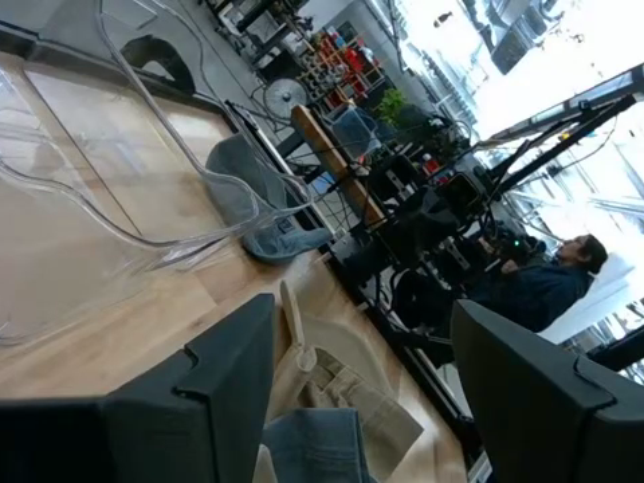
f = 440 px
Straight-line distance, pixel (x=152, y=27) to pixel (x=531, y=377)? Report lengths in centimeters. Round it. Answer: Best guess: 64 cm.
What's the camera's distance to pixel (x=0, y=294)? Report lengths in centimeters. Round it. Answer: Roughly 23 cm.
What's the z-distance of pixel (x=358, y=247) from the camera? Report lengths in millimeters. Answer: Estimated at 777 mm.
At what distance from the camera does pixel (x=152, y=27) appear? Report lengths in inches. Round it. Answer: Its depth is about 23 in.
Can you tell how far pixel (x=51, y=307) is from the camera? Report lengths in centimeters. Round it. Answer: That's 25 cm.
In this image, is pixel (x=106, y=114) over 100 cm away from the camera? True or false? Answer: False.
